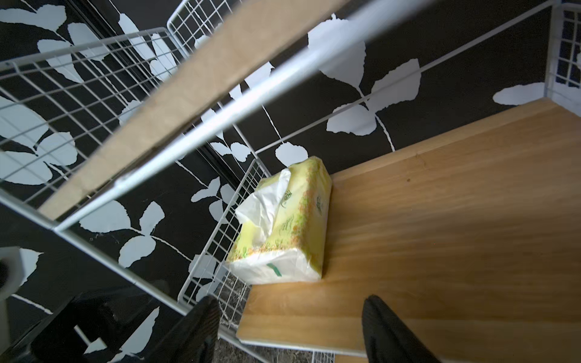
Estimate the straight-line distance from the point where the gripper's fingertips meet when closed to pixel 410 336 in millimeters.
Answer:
49

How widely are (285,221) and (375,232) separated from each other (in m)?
0.080

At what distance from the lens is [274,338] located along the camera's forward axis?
17.0 centimetres

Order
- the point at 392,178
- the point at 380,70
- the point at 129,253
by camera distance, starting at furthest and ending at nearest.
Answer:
the point at 129,253 → the point at 380,70 → the point at 392,178

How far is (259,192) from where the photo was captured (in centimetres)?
22.1

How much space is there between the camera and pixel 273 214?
0.655ft

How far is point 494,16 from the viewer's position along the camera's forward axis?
197mm

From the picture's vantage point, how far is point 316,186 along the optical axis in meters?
0.211

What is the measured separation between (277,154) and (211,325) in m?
0.449

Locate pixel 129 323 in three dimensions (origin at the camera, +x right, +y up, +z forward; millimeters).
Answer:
(-159, -128, 203)

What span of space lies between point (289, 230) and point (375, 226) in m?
0.078

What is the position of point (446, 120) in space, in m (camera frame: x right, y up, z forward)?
(0.218, 0.085, 0.278)

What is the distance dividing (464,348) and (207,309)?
13.0cm

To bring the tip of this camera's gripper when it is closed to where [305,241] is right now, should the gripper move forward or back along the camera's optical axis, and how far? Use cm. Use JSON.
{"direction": "forward", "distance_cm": 7.2}

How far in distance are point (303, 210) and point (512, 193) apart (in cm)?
14.5

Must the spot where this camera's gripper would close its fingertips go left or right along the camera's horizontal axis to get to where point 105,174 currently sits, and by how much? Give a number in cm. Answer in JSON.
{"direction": "left", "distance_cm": 6.7}

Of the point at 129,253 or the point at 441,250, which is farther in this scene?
the point at 129,253

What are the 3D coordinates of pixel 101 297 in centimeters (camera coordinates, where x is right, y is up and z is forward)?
(-18.5, -10.2, 20.1)

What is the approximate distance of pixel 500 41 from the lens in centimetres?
20.5

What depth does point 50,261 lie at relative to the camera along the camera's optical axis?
43.1 centimetres

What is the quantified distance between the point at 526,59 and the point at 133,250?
30.41 inches

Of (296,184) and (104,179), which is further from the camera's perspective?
(296,184)

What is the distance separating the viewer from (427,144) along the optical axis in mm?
210

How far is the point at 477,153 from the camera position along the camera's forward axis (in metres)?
0.172

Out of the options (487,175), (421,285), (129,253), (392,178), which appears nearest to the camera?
(421,285)

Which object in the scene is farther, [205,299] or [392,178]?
[392,178]

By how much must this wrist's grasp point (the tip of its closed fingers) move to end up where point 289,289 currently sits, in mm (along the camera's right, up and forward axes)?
(1, -39, 97)
